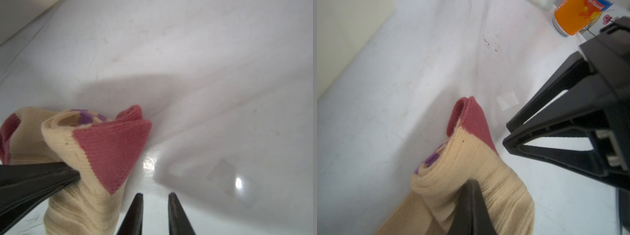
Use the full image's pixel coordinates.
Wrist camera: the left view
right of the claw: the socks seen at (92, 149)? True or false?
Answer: False
